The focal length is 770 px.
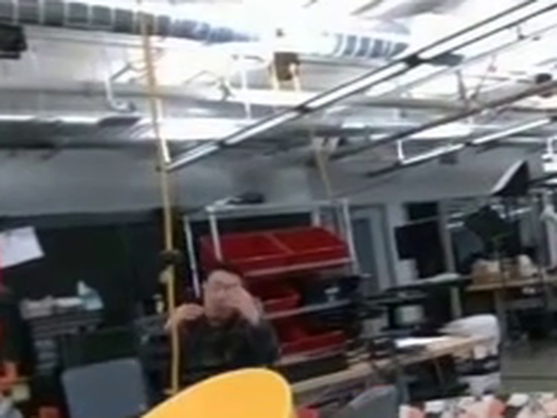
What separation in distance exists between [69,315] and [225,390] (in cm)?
468.3

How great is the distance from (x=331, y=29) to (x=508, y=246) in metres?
1.96

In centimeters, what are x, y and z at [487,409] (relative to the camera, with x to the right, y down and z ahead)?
(10.5, 10.1, 37.0)

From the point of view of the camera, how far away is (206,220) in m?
5.26

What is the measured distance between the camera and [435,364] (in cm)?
321.2

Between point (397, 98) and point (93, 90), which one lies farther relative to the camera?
point (397, 98)

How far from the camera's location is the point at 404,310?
5.05 metres

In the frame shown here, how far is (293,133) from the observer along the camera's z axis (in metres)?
5.49

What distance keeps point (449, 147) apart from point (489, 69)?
2.042 feet

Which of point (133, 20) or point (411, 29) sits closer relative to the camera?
point (133, 20)

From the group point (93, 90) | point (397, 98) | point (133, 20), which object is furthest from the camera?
point (397, 98)

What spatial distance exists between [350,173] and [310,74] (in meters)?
0.73

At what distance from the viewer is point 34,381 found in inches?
99.30

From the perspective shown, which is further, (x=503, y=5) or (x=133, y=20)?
(x=503, y=5)

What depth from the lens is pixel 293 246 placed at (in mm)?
5115

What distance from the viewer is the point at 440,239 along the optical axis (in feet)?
17.43

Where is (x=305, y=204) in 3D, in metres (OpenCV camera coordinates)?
(0.206, -0.027, 5.352)

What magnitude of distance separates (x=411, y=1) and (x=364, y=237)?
160.6 cm

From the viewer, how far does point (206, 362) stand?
8.879 ft

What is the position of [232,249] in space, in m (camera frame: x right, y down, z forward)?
(-0.265, 0.260, 4.969)

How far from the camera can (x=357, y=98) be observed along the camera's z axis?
5.39 metres

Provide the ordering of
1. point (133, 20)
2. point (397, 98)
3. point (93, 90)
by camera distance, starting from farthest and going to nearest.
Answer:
point (397, 98), point (93, 90), point (133, 20)

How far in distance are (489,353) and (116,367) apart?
164.9 centimetres
